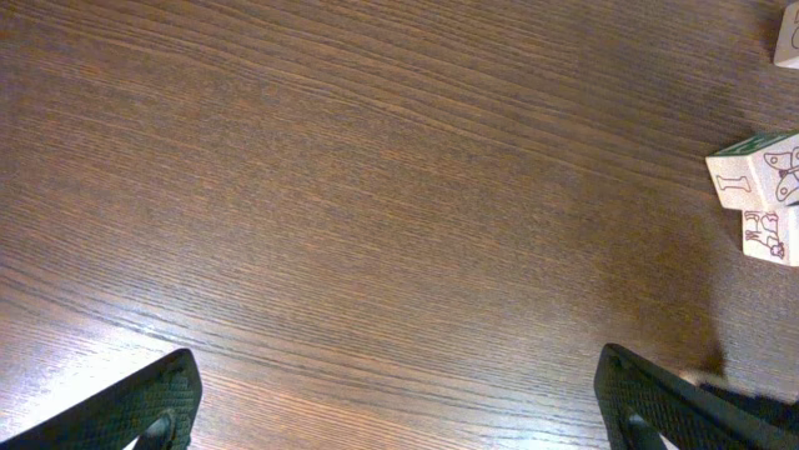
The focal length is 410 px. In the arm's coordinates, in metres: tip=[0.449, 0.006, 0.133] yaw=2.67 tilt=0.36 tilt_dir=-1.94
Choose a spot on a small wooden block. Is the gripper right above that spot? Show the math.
Small wooden block: pixel (769, 225)
Spot straight below the gripper: (408, 259)
Gap right in the image ≈ 0.185 m
Gap up in the image ≈ 0.026 m
Image right, in the arm's axes = (cos(yaw), sin(yaw)) = (cos(2.67), sin(2.67)) = (-0.891, 0.454)
Image up, in the arm's axes = (-sin(yaw), cos(yaw)) = (-0.454, -0.891)
Move = gap right · image right + gap up · image up = 0.185 · (-0.891, 0.454) + 0.026 · (-0.454, -0.891) = (-0.177, 0.061) m
Goal = tip + move = (0.449, 0.006) + (-0.177, 0.061) = (0.272, 0.067) m
Distance to move = √((-0.177)² + 0.061²) = 0.187 m
Lined up (within 0.02 m)? 0.187 ≥ 0.02, so no
